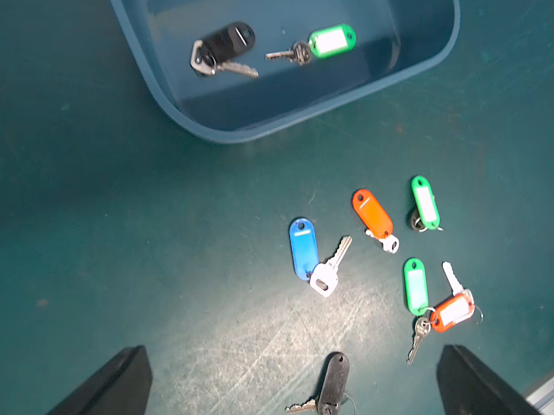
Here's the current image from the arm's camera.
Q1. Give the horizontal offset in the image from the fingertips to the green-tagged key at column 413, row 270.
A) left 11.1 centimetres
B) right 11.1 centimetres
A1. B

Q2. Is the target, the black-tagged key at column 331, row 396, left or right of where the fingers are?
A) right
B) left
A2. A

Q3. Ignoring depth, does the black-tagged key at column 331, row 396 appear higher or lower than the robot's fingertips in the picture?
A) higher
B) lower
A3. B

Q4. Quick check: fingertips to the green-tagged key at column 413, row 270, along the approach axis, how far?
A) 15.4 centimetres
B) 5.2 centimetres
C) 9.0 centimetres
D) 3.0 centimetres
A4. A

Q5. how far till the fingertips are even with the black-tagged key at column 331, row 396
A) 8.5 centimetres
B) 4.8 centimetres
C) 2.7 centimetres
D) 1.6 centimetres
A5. A

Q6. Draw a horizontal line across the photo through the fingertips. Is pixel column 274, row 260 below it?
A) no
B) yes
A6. A

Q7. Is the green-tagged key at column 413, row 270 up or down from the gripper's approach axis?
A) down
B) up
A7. A

